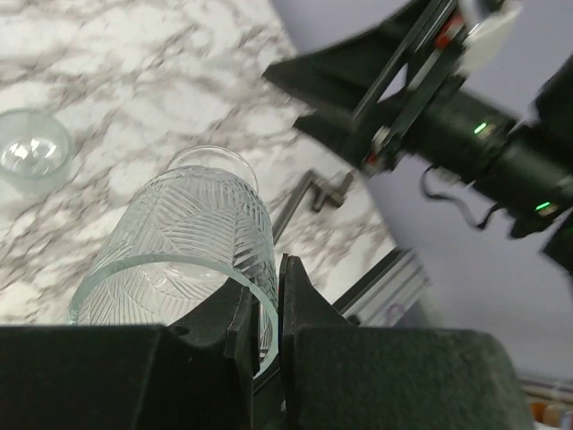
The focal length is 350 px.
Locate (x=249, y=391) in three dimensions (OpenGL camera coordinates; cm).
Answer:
(-0.9, -4.0, -8.0)

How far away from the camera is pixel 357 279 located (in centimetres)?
65.9

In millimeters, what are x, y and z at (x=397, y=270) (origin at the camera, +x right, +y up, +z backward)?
(218, -104, -704)

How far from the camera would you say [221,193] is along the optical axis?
0.473 feet

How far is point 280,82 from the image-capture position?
0.767 feet

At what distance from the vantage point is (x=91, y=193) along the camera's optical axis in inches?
17.61

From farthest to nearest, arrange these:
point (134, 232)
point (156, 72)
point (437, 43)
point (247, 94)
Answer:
point (247, 94) → point (156, 72) → point (437, 43) → point (134, 232)

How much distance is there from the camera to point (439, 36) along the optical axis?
218 millimetres

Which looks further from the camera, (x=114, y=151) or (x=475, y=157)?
(x=114, y=151)

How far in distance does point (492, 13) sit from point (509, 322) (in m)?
0.591

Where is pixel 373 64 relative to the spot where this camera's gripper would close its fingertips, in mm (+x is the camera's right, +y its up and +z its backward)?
(60, 116, -70)

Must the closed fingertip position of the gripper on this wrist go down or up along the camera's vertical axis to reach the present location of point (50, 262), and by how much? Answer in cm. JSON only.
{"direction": "down", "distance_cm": 3.2}

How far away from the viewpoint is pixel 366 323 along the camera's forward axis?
25.08 inches

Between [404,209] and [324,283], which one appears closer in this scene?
[324,283]

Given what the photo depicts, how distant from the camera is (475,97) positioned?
235 mm

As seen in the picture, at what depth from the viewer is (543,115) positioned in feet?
0.658

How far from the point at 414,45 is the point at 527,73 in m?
0.359

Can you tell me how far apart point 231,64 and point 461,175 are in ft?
1.555

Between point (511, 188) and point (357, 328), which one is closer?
point (357, 328)

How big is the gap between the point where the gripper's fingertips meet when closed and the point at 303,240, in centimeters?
46.0

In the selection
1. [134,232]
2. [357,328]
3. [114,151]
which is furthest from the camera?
[114,151]

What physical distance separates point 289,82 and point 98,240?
342 millimetres

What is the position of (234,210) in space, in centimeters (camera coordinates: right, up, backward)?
(-2.2, 0.3, -13.7)

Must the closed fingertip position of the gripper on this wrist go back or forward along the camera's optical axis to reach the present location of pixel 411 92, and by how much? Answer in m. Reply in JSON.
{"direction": "forward", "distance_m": 0.083}

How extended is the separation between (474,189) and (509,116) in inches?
2.05

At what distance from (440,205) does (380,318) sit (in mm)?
236

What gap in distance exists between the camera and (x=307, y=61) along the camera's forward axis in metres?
0.232
